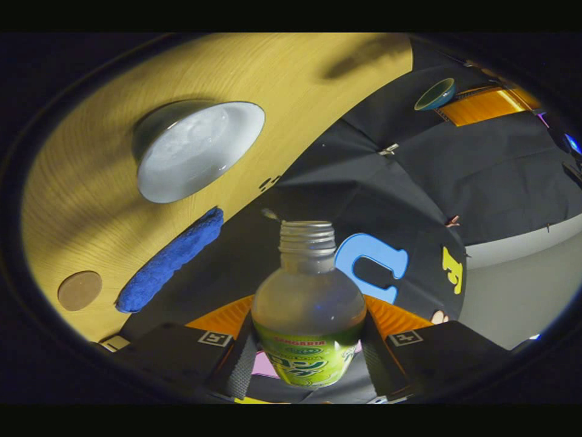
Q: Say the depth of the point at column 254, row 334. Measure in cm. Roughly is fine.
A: 9 cm
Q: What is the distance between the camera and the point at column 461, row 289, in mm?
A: 581 mm
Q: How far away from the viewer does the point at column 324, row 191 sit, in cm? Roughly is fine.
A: 63 cm
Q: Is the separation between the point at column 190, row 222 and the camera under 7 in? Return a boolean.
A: False
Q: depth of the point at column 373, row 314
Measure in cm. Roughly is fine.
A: 9 cm
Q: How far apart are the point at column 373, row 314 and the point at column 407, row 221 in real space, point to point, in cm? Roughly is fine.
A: 64 cm
